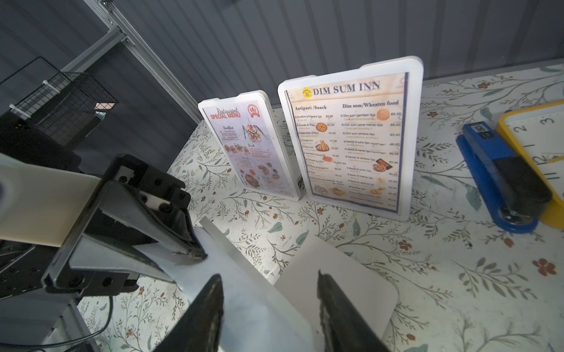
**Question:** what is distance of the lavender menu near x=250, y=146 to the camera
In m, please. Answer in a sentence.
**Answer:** The camera is separated from the lavender menu near x=250, y=146 by 0.378 meters.

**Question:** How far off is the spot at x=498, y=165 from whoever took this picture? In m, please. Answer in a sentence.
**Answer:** Seen from the camera, the spot at x=498, y=165 lies at a depth of 0.248 meters.

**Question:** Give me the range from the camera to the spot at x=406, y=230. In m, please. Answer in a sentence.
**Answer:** The distance from the camera to the spot at x=406, y=230 is 0.298 meters.

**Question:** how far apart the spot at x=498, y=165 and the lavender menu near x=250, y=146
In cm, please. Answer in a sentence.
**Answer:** Going straight from the spot at x=498, y=165 to the lavender menu near x=250, y=146 covers 35.5 centimeters.

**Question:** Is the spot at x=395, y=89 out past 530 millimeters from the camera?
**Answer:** no

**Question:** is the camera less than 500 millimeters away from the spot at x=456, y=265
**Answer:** yes

